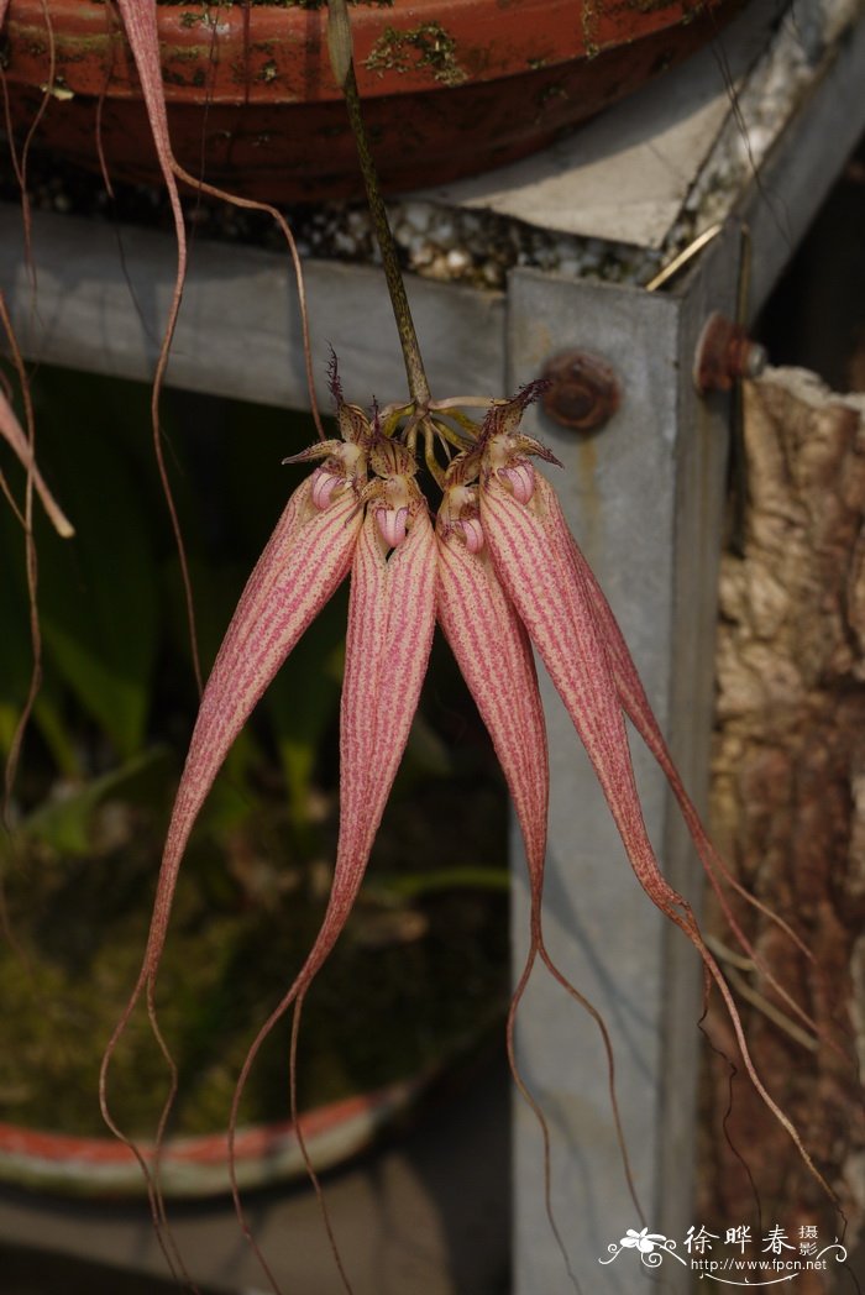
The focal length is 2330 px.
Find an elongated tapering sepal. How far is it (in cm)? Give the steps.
Pixel: (255, 654)
Opposite edges: (146, 961), (345, 491)
Apparent span = √((345 - 146)² + (961 - 491)²) = 510 px
Actual span ≈ 11.2 cm
Depth = focal length × actual span / apparent span = 2330 × 11.2 / 510 = 51.2 cm
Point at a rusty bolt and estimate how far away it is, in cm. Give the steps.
Pixel: (580, 389)
Opposite edges: (556, 355), (602, 425)
Apparent span = √((602 - 556)² + (425 - 355)²) = 84 px
Actual span ≈ 2.2 cm
Depth = focal length × actual span / apparent span = 2330 × 2.2 / 84 = 61.0 cm
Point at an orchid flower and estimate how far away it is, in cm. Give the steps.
Pixel: (393, 617)
Opposite edges: (399, 409), (541, 1122)
Apparent span = √((541 - 399)² + (1122 - 409)²) = 727 px
Actual span ≈ 15.9 cm
Depth = focal length × actual span / apparent span = 2330 × 15.9 / 727 = 51.0 cm
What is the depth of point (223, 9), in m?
0.551
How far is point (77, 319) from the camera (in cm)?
67.0
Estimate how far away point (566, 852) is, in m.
0.703
